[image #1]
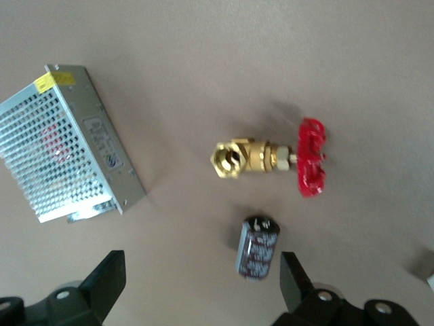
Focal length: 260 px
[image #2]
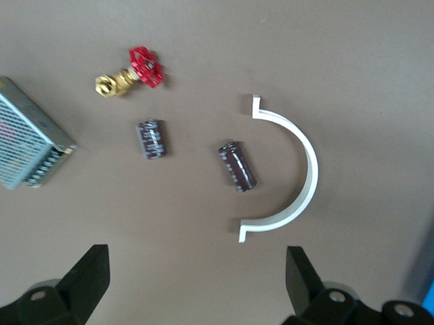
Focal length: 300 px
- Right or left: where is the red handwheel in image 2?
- left
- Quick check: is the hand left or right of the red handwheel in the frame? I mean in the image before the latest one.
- left
